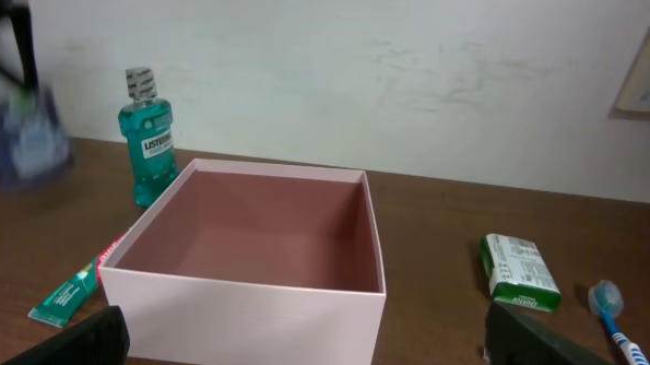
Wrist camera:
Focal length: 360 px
Is the blue-and-white toothbrush at (604, 294) leftward or rightward of the gripper? Answer: right
How much reach is still needed along the approach axis to get level with the blue-and-white toothbrush at (604, 294)? Measure in centimetres. Number only. Answer: 19.7
